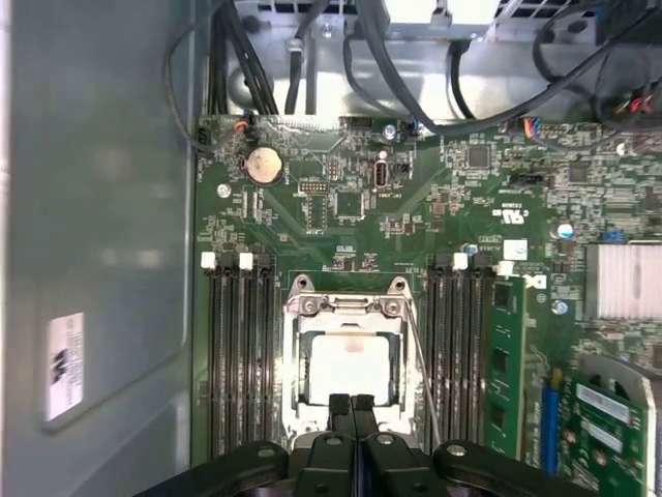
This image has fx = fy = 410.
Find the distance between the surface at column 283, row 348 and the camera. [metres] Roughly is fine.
The camera is 0.23 m from the surface at column 283, row 348.
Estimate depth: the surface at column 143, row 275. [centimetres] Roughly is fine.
It's roughly 18 cm from the lens.
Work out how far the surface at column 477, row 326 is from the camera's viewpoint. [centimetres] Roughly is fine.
Depth: 23 cm.
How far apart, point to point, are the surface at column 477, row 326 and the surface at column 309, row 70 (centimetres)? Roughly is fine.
roughly 18 cm
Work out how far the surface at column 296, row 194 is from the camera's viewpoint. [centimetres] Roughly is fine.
Approximately 24 cm.
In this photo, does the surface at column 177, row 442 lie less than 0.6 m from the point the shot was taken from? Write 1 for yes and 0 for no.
1
